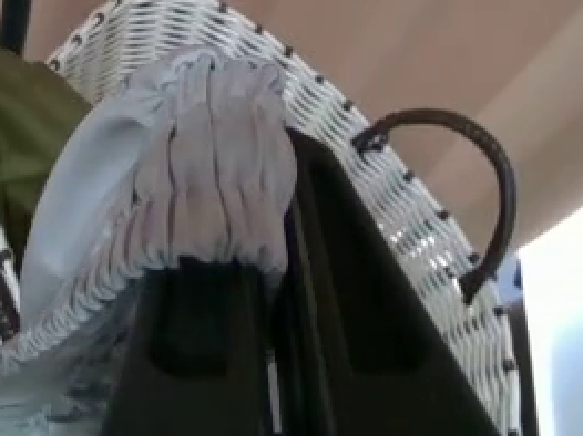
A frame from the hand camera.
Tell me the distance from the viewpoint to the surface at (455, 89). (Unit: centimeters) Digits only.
85
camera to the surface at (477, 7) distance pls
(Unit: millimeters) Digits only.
764
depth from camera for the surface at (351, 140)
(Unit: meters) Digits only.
0.56
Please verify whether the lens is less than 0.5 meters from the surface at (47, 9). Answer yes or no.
no
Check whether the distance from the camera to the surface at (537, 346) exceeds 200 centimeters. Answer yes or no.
no
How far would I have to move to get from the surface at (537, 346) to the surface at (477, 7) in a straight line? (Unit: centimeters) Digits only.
48
